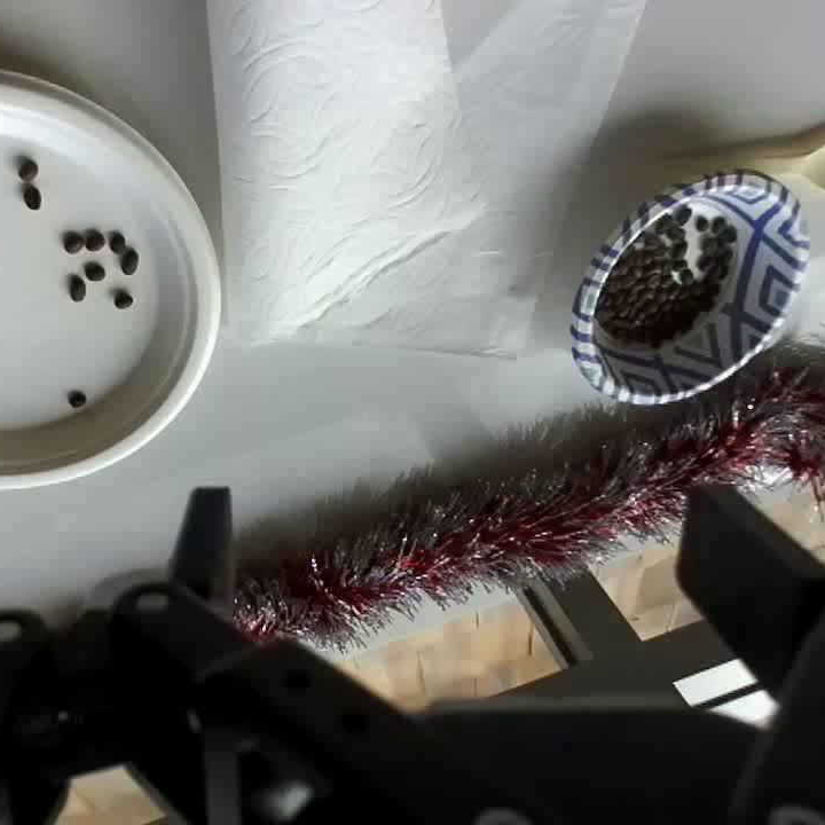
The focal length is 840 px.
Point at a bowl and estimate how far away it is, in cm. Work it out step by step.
Pixel: (772, 246)
Opposite edges: (580, 372), (799, 204)
Apparent size = √((799 - 580)² + (372 - 204)²) = 276 px
Actual size ≈ 15.0 cm
Distance = focal length · actual size / apparent size = 840 · 15.0 / 276 = 45.7 cm
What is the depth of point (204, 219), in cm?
43.4
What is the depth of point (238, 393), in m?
0.500
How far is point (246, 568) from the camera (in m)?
0.583
